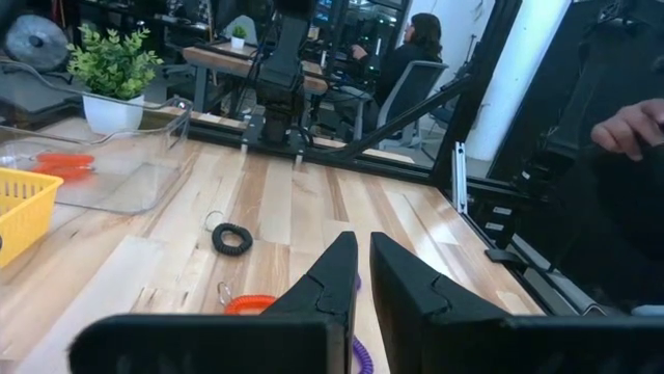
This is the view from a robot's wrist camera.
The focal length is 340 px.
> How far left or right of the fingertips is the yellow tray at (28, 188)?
29.7 centimetres left.
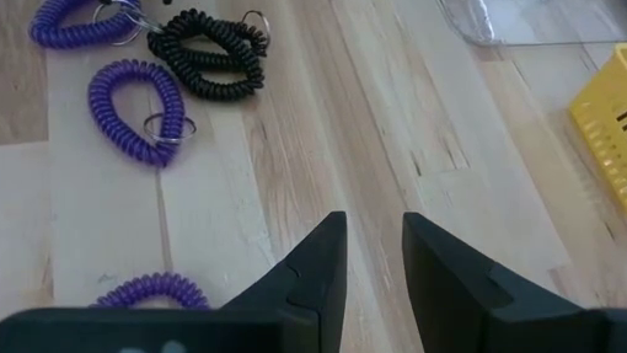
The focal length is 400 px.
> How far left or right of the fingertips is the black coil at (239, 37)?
6.3 centimetres left.
